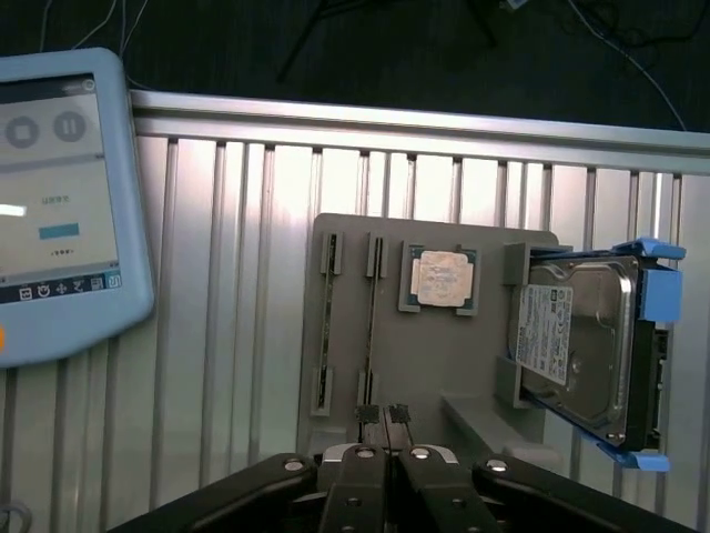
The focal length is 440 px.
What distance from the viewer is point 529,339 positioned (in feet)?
1.053

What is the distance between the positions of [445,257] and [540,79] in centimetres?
112.0

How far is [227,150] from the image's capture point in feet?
1.180

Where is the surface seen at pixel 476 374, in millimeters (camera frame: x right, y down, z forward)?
(102, 86, 363)

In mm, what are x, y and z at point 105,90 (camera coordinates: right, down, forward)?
(-185, -136, 323)

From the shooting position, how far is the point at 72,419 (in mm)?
352

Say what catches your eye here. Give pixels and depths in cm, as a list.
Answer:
- tablet (57,200): 32.3 cm

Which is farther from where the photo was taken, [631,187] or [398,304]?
[631,187]

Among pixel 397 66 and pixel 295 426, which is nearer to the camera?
pixel 295 426

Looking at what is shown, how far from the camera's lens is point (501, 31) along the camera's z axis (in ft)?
3.998

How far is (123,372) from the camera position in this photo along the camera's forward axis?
1.159 ft

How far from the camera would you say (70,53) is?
320mm

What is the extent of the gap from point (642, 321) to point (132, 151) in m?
0.354

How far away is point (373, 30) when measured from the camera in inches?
46.91

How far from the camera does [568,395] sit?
0.264 metres

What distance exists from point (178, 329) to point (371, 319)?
157mm

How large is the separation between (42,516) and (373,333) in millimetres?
307
